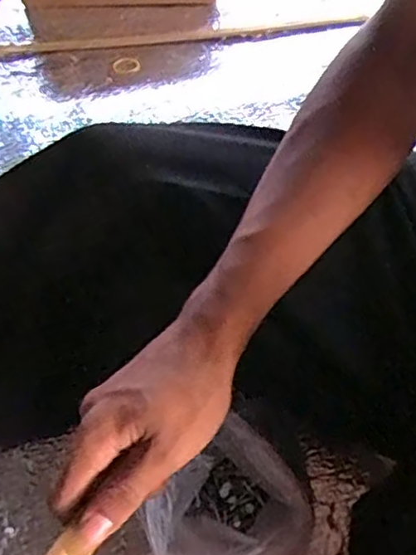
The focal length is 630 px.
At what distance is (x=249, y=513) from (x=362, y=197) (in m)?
0.224

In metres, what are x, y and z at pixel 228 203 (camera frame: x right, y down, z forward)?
(0.015, -0.052, 0.441)

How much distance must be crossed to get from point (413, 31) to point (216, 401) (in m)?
0.239

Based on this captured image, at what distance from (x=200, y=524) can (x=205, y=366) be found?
12.2cm

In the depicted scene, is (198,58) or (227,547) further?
(198,58)

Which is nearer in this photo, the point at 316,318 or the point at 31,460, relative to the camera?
the point at 316,318

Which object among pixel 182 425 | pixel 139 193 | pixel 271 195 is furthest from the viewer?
pixel 139 193

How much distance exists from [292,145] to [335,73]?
58mm

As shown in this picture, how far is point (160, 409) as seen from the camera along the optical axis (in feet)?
1.117

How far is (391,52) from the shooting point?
359 millimetres

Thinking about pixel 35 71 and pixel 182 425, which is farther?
pixel 35 71

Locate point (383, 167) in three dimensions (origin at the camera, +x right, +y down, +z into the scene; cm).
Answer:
(10.8, -6.8, 37.8)

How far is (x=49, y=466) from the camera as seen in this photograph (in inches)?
19.42

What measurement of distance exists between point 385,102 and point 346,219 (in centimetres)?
7.4

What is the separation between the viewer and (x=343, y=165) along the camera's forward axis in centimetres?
36.9

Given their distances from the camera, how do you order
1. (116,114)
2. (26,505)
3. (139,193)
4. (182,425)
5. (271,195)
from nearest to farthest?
(182,425)
(271,195)
(139,193)
(26,505)
(116,114)

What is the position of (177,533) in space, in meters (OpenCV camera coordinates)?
(-0.018, 0.159, 0.417)

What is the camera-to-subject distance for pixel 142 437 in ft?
1.119

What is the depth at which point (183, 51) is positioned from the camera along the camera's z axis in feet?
2.422

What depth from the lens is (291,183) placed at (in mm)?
372

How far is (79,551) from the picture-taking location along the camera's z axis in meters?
0.334

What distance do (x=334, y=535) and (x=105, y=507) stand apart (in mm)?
183

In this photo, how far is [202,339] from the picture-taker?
14.00 inches
